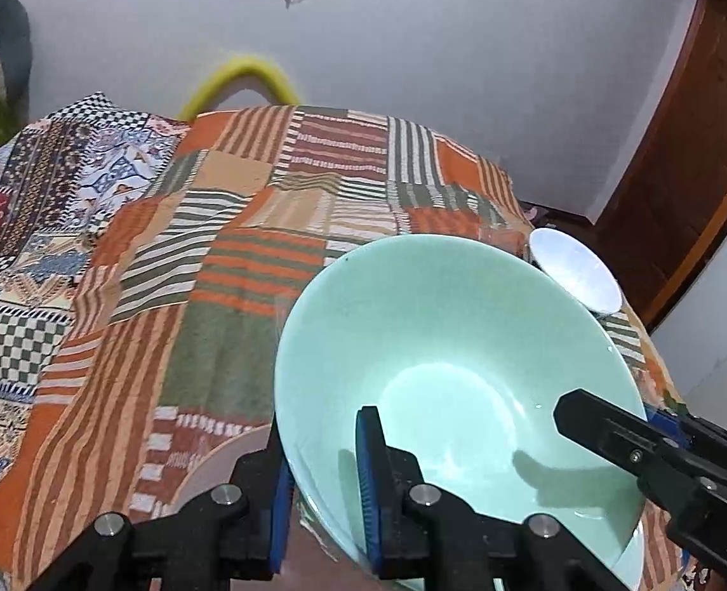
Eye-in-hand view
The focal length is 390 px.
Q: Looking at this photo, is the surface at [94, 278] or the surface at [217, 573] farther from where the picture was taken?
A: The surface at [94, 278]
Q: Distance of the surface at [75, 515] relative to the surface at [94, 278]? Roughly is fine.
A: ~308 millimetres
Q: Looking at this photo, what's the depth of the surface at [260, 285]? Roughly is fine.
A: ~347 millimetres
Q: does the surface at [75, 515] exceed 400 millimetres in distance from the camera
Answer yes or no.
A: No
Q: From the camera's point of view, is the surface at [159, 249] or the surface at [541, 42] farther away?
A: The surface at [541, 42]
